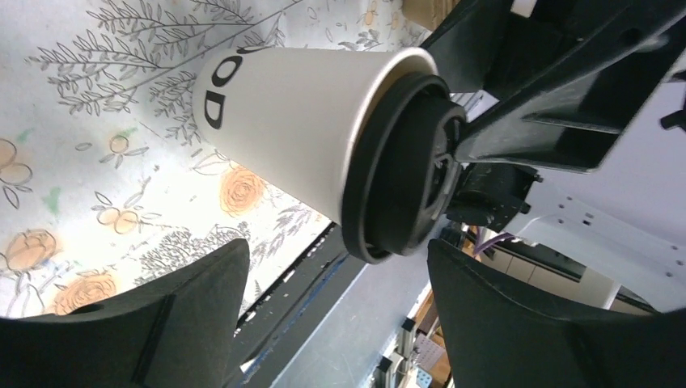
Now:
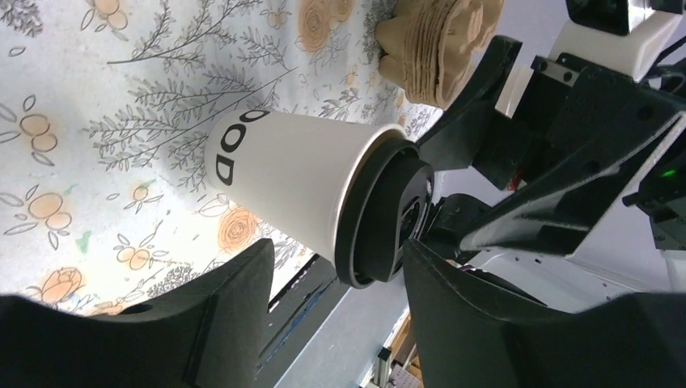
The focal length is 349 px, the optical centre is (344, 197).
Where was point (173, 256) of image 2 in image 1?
[167, 220]
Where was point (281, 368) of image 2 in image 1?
[300, 339]
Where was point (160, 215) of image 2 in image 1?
[147, 171]
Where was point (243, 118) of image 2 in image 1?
[237, 53]
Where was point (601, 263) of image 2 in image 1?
[650, 232]
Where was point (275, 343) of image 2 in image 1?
[292, 314]
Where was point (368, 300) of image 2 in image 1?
[391, 270]
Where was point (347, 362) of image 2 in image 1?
[370, 333]
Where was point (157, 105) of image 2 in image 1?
[129, 34]
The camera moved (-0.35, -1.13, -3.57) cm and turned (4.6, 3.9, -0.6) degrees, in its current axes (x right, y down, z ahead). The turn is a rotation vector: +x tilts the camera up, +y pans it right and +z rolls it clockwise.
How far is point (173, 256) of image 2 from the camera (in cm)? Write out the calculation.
In image 1: (167, 220)
Lens distortion: small
With the camera's turn undone = (167, 220) rotated by (-4.6, -3.9, 0.6) degrees = (134, 248)
Parallax in x = 134 - 173 = -39 px
Pixels from centre = 134 - 344 = -210 px
Depth = (focal length * move right - pixels from centre * move ahead) / parallax = (349 * (-0.35) - (-210) * (-3.57)) / (-39) = (-122.15 - 749.7) / (-39) = -871.85 / (-39) = 22.4 cm
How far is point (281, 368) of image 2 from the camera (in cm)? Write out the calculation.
In image 1: (300, 339)
Lens distortion: small
With the camera's turn undone = (300, 339) rotated by (-4.6, -3.9, 0.6) degrees = (272, 374)
Parallax in x = 272 - 281 = -9 px, too small to triangulate
Estimated depth: about 40.9 cm
